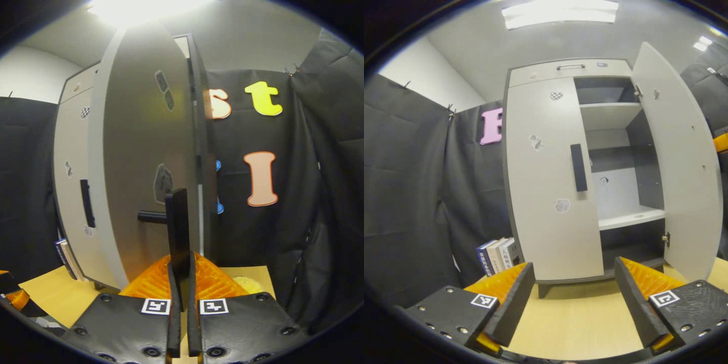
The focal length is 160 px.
The point at (x=498, y=74) appears at a camera distance of 1874mm.
The point at (x=525, y=114) appears at a camera distance of 514mm.
The point at (x=440, y=155) appears at a camera distance of 1048mm.
The point at (x=645, y=179) appears at a camera distance of 572mm.
The point at (x=449, y=245) appears at a camera distance of 955mm.
The point at (x=550, y=256) appears at a camera distance of 476mm.
